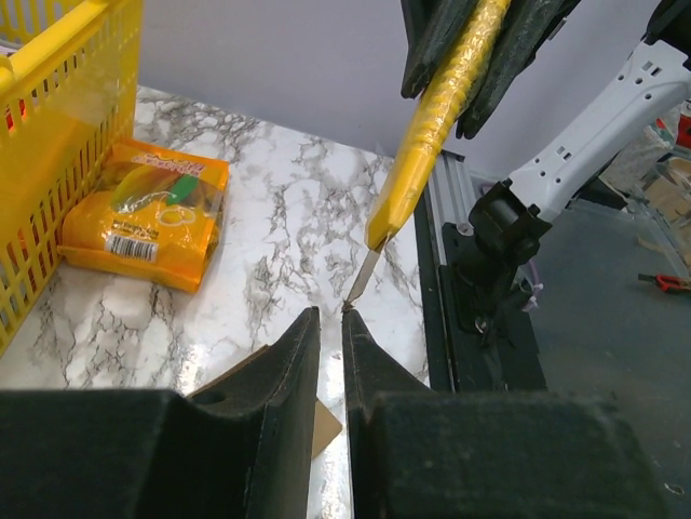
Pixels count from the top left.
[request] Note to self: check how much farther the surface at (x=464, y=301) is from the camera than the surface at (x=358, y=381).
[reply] 18.9 inches, approximately.
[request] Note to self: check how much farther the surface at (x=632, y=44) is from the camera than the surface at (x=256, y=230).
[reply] 4.5 inches, approximately.
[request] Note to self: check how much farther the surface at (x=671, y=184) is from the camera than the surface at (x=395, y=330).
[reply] 20.6 inches, approximately.
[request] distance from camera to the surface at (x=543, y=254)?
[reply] Roughly 27.5 inches from the viewpoint.
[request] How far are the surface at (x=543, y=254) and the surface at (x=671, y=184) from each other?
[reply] I'd say 23.7 inches.
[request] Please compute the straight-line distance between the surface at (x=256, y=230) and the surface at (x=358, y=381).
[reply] About 18.8 inches.
